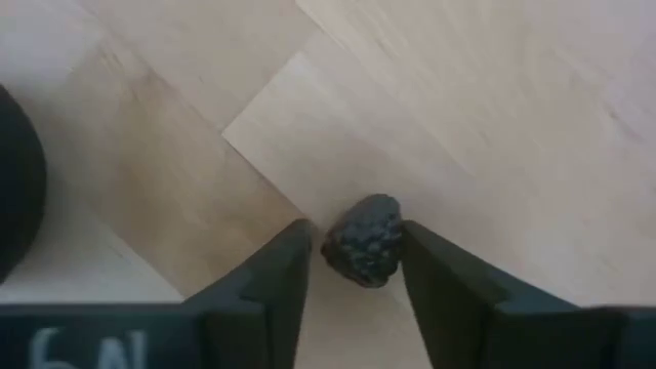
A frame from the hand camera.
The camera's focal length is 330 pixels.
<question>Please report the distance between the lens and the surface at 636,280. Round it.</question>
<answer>11 centimetres from the camera.</answer>
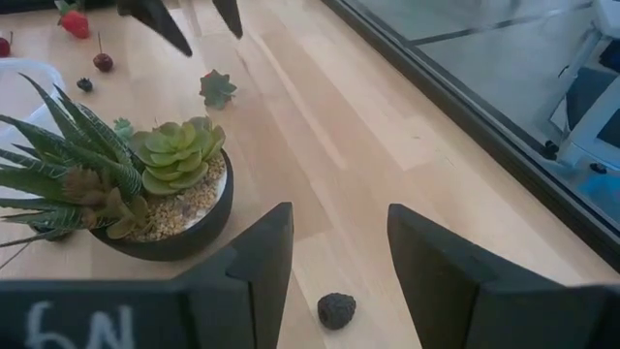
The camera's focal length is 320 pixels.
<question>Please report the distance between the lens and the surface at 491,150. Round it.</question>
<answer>33 centimetres from the camera.</answer>
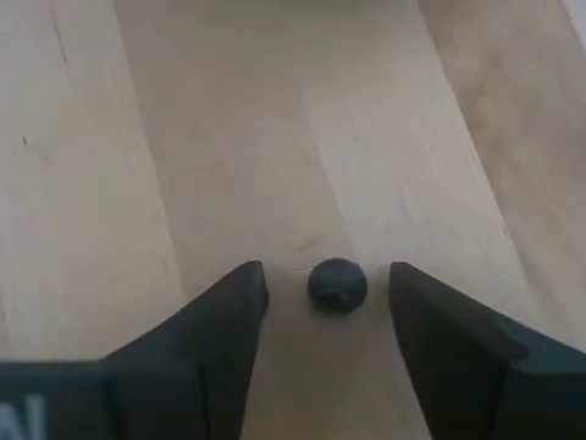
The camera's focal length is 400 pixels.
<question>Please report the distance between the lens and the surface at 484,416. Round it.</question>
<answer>6 centimetres from the camera.</answer>
